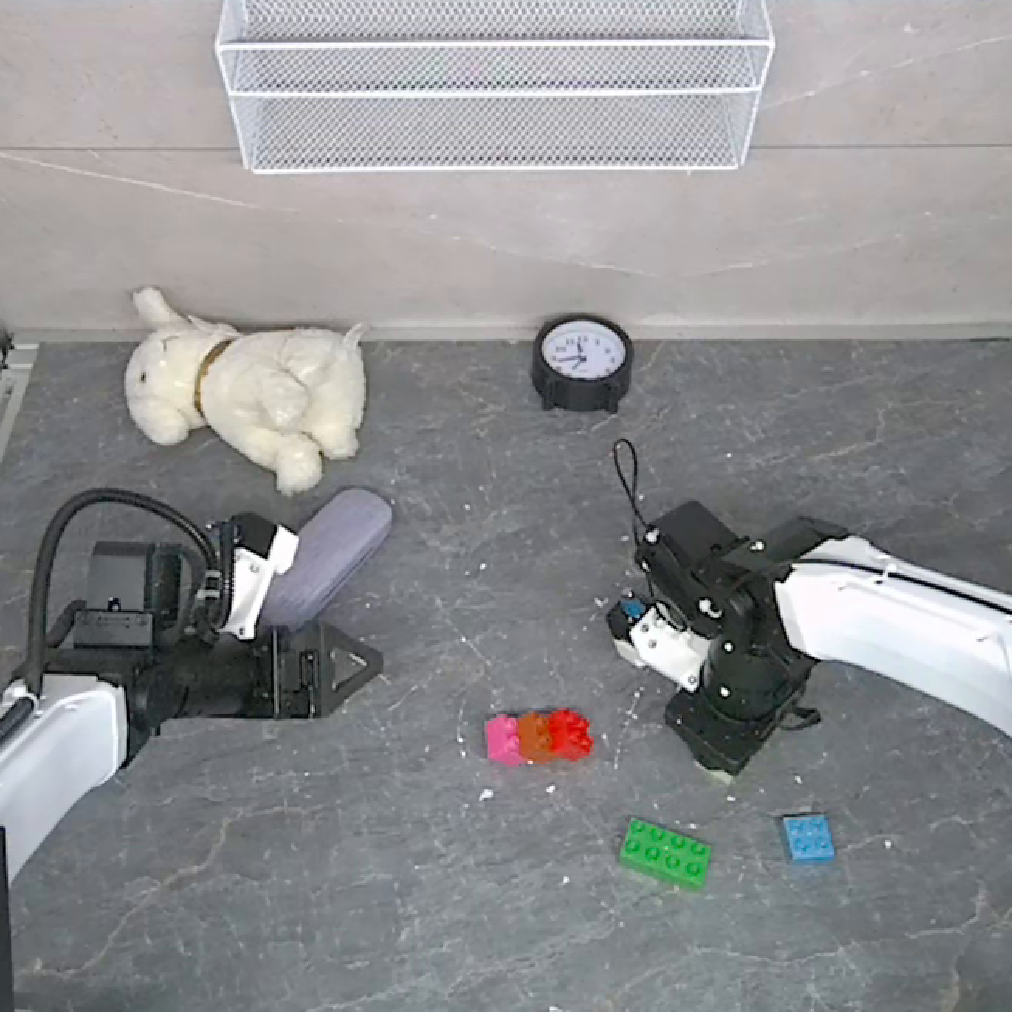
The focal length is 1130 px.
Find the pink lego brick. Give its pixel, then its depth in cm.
(501, 740), 90.3 cm
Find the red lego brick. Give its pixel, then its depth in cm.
(569, 735), 90.8 cm
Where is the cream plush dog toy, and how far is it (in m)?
(287, 399), 1.032 m
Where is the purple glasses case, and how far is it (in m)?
(337, 530), 1.037 m
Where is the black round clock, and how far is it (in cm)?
(583, 361), 117.4 cm
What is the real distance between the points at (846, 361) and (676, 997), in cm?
67.8
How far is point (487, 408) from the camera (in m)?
1.17
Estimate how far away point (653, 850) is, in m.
0.86
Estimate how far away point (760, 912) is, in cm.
84.8
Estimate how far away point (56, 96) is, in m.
1.04
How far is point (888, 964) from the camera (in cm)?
82.8
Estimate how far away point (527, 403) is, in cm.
117.7
